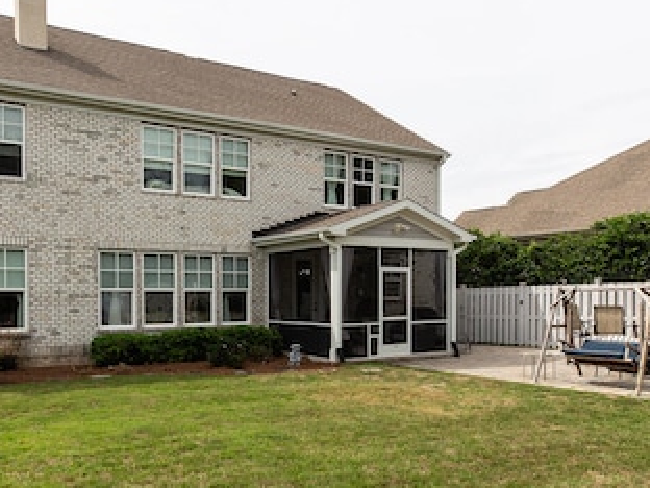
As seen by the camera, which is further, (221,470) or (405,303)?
(405,303)

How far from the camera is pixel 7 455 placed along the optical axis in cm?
548

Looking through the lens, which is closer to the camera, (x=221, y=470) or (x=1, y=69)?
(x=221, y=470)

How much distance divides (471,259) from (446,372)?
858 centimetres

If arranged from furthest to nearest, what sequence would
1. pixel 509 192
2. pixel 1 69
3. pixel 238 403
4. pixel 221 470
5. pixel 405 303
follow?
1. pixel 509 192
2. pixel 405 303
3. pixel 1 69
4. pixel 238 403
5. pixel 221 470

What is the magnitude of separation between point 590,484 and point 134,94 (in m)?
13.0

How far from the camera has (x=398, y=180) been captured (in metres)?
19.2

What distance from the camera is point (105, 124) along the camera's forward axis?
13930mm

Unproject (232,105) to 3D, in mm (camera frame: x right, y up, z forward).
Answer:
(-2666, 3773, 16596)

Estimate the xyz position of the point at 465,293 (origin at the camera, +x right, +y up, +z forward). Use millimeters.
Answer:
(4543, -1722, 20170)

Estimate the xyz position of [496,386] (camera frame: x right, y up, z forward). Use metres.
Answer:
(2.92, -2.52, 10.40)

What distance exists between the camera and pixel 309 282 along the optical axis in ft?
48.7

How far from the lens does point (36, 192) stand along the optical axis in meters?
12.7

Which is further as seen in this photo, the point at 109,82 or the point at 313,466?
the point at 109,82

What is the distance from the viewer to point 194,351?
13331 millimetres

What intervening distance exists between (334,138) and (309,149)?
0.80 meters

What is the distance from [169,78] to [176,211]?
4.33m

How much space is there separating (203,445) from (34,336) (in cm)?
808

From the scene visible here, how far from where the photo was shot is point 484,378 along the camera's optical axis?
37.7ft

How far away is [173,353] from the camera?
42.9ft

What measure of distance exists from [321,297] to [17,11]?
34.5ft

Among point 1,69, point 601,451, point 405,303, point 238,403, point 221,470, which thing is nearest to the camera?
point 221,470

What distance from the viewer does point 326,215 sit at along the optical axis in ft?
55.2
